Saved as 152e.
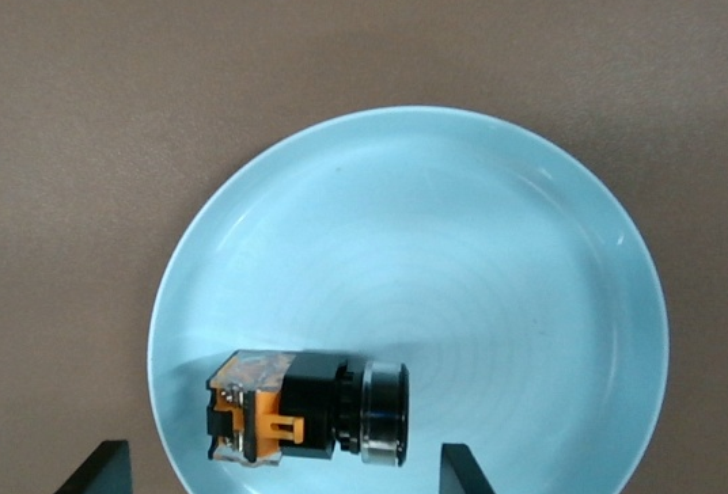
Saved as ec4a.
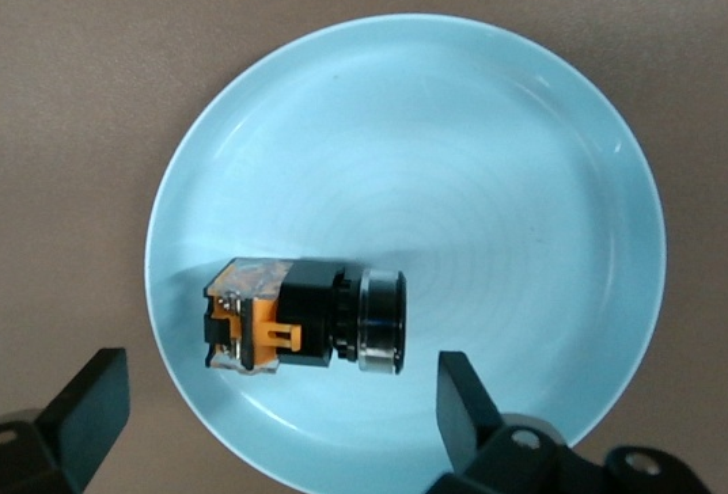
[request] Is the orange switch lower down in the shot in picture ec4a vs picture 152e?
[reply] no
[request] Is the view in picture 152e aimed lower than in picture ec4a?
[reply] no
